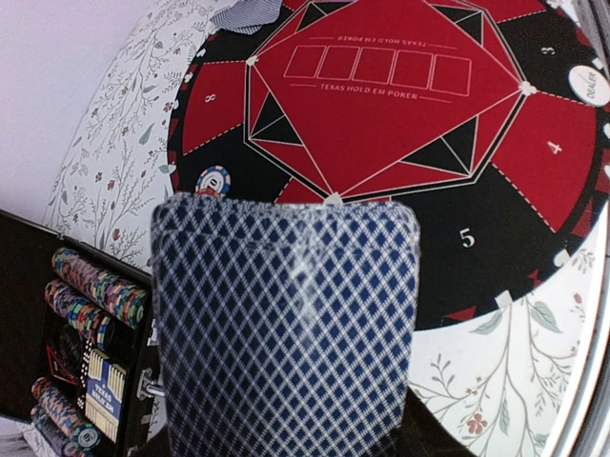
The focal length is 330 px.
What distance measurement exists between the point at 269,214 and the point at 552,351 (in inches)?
9.44

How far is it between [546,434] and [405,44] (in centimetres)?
36.7

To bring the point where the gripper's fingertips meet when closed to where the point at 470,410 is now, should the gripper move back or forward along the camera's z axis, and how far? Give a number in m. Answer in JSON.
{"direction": "forward", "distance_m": 0.095}

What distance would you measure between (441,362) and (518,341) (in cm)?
6.1

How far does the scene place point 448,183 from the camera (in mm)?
235

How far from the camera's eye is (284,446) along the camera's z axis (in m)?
0.063

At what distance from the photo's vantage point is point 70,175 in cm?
42.6

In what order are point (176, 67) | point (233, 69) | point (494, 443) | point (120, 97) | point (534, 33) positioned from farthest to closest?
1. point (120, 97)
2. point (176, 67)
3. point (233, 69)
4. point (534, 33)
5. point (494, 443)

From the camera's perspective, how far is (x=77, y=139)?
446 millimetres

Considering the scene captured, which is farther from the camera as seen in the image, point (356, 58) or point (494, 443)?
point (356, 58)

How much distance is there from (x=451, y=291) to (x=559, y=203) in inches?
4.53

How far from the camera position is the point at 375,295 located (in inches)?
2.72

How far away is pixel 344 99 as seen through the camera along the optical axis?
0.931 ft

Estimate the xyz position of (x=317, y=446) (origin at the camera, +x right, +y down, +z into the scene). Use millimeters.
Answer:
(4, 52, 64)

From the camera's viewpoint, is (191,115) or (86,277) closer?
(86,277)

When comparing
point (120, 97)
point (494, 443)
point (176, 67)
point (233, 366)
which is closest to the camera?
point (233, 366)

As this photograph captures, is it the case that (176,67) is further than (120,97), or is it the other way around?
(120,97)

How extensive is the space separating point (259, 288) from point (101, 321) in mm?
301

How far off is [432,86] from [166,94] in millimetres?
323

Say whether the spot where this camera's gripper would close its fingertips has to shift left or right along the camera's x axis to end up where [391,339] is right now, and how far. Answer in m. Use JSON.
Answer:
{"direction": "right", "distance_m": 0.020}

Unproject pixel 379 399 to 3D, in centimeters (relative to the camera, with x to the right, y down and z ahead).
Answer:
(1.8, 4.1, 6.7)

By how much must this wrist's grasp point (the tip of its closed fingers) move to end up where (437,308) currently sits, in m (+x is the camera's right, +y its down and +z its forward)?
(0.097, 0.010, 0.123)

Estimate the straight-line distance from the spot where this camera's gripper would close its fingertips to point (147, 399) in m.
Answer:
0.261

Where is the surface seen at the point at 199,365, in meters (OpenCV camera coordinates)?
(-0.022, 0.030, 0.063)

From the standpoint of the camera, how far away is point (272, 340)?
65 mm

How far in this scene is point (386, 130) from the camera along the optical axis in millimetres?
263

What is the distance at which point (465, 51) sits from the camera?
255mm
